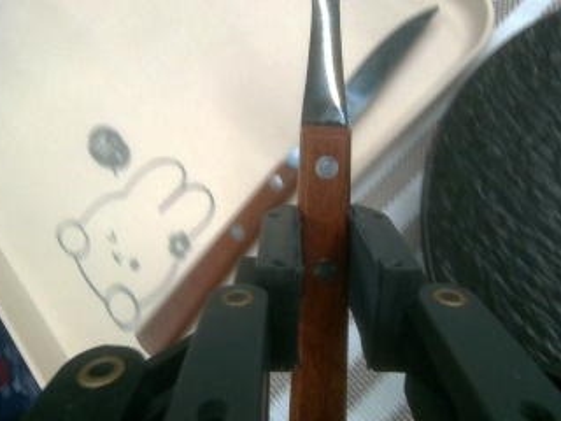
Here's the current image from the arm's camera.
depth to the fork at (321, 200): 92 millimetres.
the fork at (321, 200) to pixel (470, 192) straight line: 78 millimetres.
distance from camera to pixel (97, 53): 229 millimetres.
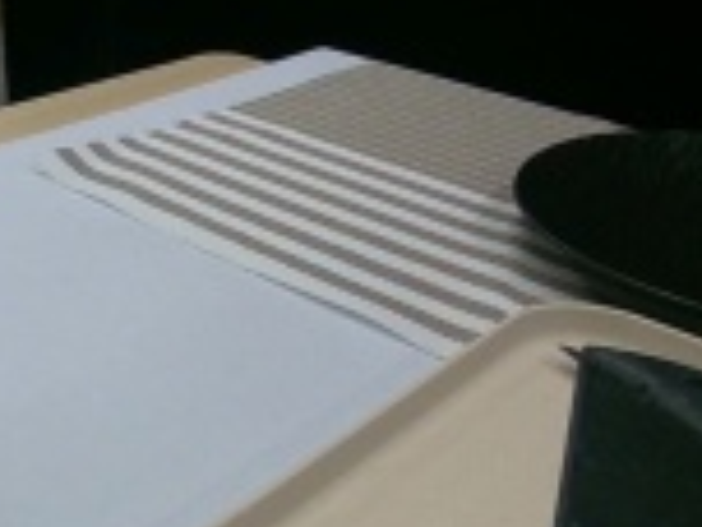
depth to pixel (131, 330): 376 millimetres.
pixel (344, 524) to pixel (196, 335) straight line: 116 millimetres.
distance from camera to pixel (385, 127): 620 millimetres.
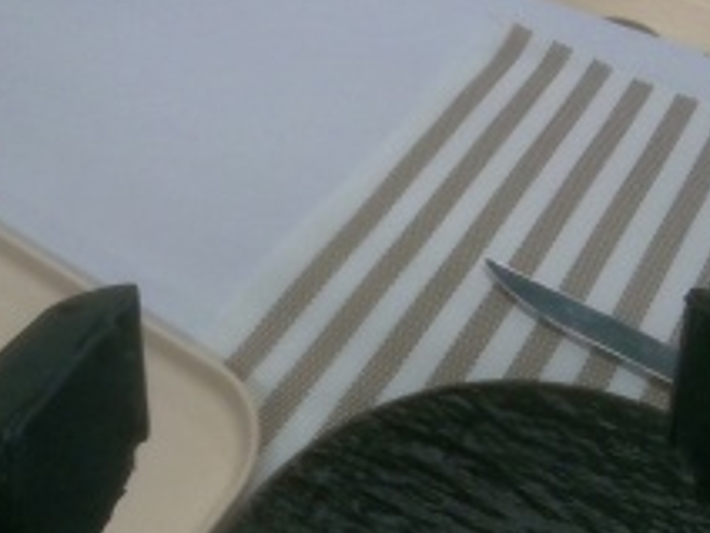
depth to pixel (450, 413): 239 millimetres.
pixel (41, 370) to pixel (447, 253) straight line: 246 millimetres.
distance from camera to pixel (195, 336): 283 millimetres.
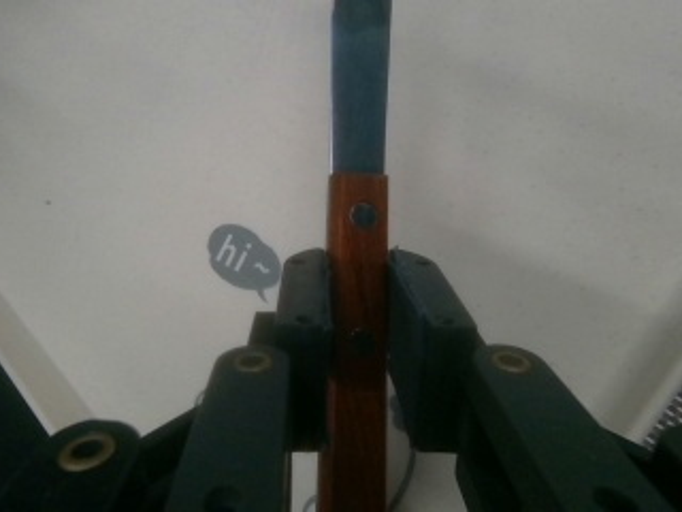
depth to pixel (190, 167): 171 millimetres.
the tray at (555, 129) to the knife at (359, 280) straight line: 81 millimetres.
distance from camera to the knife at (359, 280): 87 millimetres.
